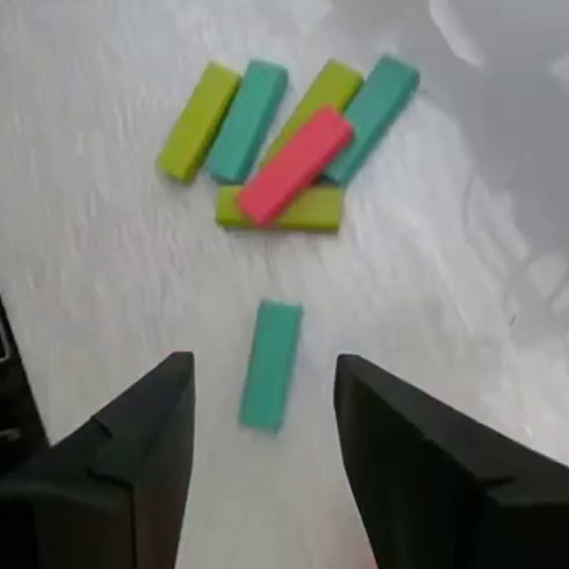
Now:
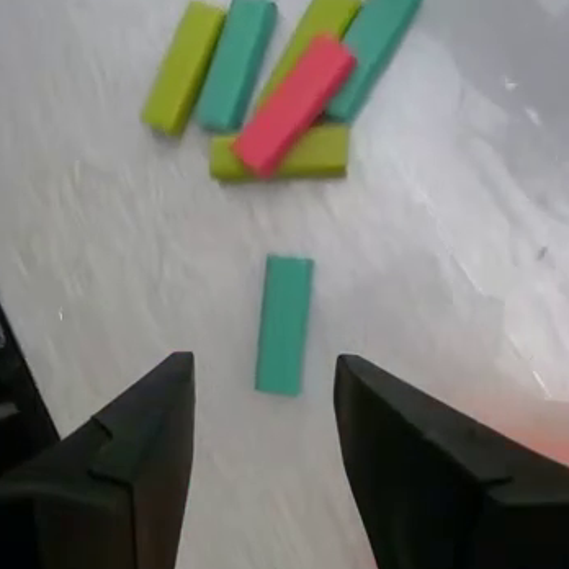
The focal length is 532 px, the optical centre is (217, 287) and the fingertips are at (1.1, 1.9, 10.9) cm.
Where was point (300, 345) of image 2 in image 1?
[285, 385]
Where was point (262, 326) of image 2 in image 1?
[251, 364]
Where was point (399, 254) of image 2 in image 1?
[385, 308]
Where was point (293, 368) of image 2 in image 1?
[277, 405]
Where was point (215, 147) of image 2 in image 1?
[221, 196]
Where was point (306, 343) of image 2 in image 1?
[291, 383]
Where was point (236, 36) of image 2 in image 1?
[248, 100]
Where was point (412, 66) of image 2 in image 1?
[409, 138]
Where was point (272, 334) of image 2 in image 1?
[260, 372]
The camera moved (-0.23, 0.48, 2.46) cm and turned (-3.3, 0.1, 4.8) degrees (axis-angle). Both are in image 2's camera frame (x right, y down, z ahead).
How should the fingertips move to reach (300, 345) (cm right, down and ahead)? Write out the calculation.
Match in image 1: (285, 385)
Lens distortion: small
With the camera's turn undone = (285, 385) rotated by (3.3, -0.1, -4.8) degrees = (290, 348)
Shift in x = 290 − 300 = -10 px
Pixels from centre = 290 − 217 = 73 px
Depth = (focal length × move right − pixels from centre × move ahead) / shift = (532 × (-0.23) − 73 × 2.46) / (-10) = (-122.36 − 179.58) / (-10) = -301.94 / (-10) = 30.2 cm
Right of the camera = (x − centre x) × depth / focal length = (300 − 217) × 30.2 / 532 = 4.7 cm
Down from the camera = (y − centre y) × depth / focal length = (345 − 287) × 30.2 / 532 = 3.3 cm
Offset = (right, down, depth) − fingertips = (4.7, 3.3, 30.2) − (1.1, 1.9, 10.9) = (3.6, 1.4, 19.3) cm
If I closed now, would that point be between the fingertips? no
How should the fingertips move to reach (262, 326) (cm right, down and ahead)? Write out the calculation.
Match in image 1: (251, 364)
Lens distortion: small
With the camera's turn undone = (251, 364) rotated by (3.3, -0.1, -4.8) degrees = (255, 330)
Shift in x = 255 − 262 = -7 px, too small to triangulate
Depth by eye ≈ 30.0 cm
Right of the camera = (x − centre x) × depth / focal length = (262 − 217) × 30.0 / 532 = 2.5 cm
Down from the camera = (y − centre y) × depth / focal length = (326 − 287) × 30.0 / 532 = 2.2 cm
Offset = (right, down, depth) − fingertips = (2.5, 2.2, 30.0) − (1.1, 1.9, 10.9) = (1.4, 0.3, 19.1) cm
If I closed now, would that point be between the fingertips? no
